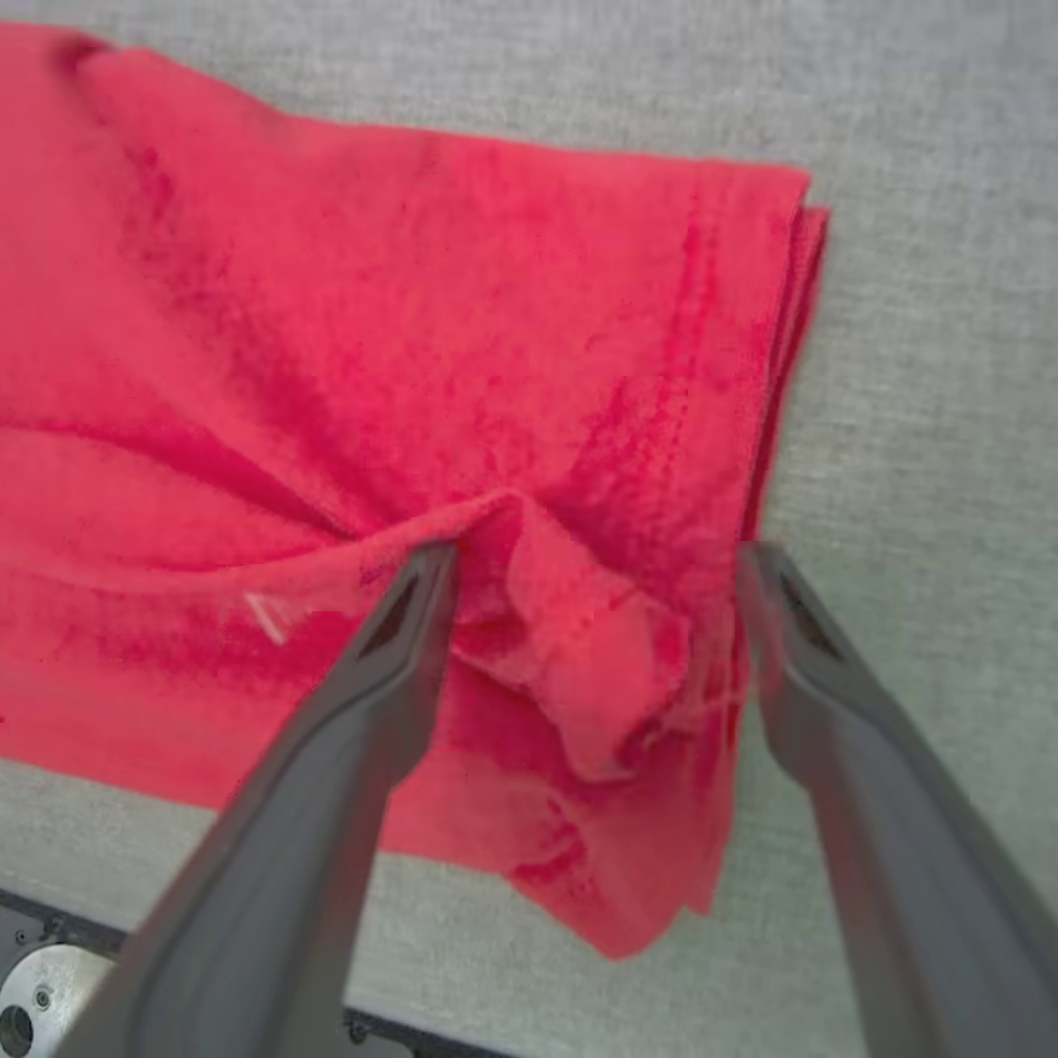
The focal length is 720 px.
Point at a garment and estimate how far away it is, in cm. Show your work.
Pixel: (127, 343)
Edges: (121, 784), (252, 100)
Size in pixels = √((252 - 121)² + (784 - 100)²) = 696 px
Real size ≈ 13.3 cm
Distance from the camera = focal length × real size / size in pixels = 720 × 13.3 / 696 = 13.8 cm
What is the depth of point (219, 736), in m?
0.134
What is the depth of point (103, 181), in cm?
12.6
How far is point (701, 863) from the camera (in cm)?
11.9
